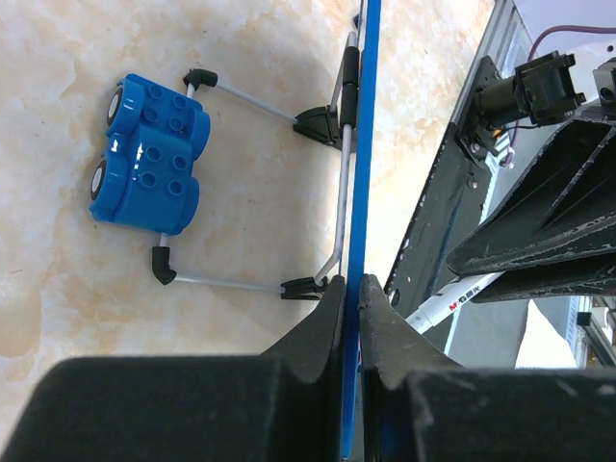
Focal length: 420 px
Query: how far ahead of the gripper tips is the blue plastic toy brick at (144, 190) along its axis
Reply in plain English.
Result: The remaining forward travel before the fingers are even with the blue plastic toy brick is 8.7 cm.
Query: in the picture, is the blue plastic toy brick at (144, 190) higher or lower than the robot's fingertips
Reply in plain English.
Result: In the picture, the blue plastic toy brick at (144, 190) appears higher than the robot's fingertips.
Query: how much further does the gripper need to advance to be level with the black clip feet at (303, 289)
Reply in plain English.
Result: The remaining forward travel before the fingers are even with the black clip feet at (303, 289) is 9.4 cm.
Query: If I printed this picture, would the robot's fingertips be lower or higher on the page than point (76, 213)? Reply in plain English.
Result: The robot's fingertips are lower in the picture.
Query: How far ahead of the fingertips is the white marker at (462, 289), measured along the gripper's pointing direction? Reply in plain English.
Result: Ignoring sideways offset, the white marker at (462, 289) is ahead of the fingertips along the gripper's axis by 0.7 cm.
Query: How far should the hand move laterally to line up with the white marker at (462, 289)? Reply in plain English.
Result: Compared with the fingertips, the white marker at (462, 289) sits off to the side by 4.3 cm to the right.
